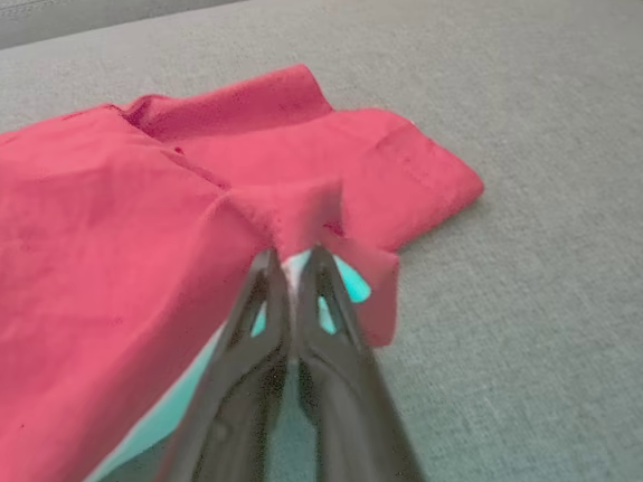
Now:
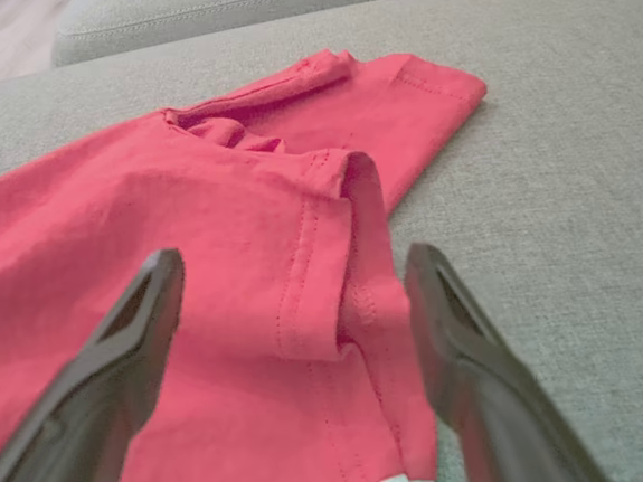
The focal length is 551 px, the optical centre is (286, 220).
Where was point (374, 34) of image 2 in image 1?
[129, 76]
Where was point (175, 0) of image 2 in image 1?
out of view
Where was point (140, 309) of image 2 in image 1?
on the gripper
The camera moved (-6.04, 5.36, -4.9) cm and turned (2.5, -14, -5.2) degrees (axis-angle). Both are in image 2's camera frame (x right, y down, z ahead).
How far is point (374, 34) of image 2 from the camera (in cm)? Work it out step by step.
In image 1: (129, 76)
Lens distortion: small
Without the rotation = (129, 76) rotated by (-2.5, 14, 5.2) degrees = (280, 99)
Parallax in x = 280 − 374 = -94 px
Pixels from centre = 280 − 286 = -6 px
Depth = (focal length × move right − pixels from centre × move ahead) / parallax = (551 × (-6.04) − (-6) × (-4.9)) / (-94) = (-3328.04 − 29.4) / (-94) = -3357.44 / (-94) = 35.7 cm
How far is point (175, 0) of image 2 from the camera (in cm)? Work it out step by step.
In image 1: out of view, so can't triangulate
Estimated depth ≈ 62.1 cm
